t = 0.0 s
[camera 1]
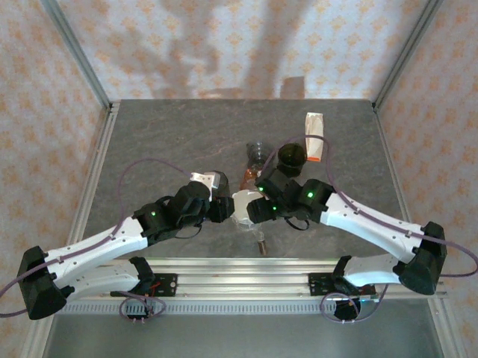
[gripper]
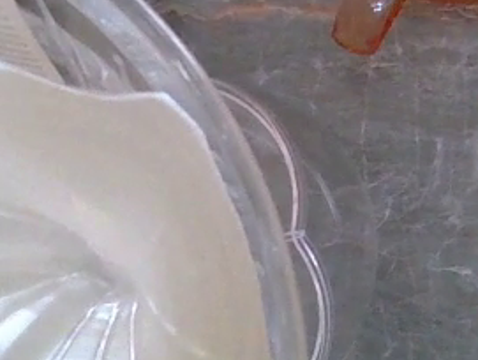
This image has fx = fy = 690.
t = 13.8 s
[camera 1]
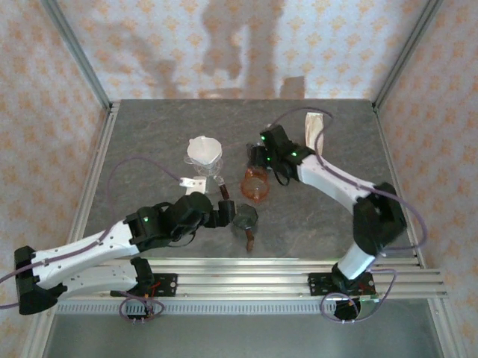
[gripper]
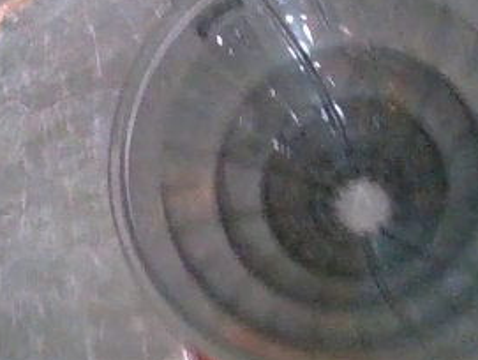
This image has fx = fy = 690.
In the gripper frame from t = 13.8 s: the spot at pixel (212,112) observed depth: 179 mm.
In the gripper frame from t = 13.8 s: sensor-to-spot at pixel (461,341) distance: 137 mm.
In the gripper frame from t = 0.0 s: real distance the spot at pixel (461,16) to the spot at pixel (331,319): 117 mm.
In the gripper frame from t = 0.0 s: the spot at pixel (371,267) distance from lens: 247 mm.
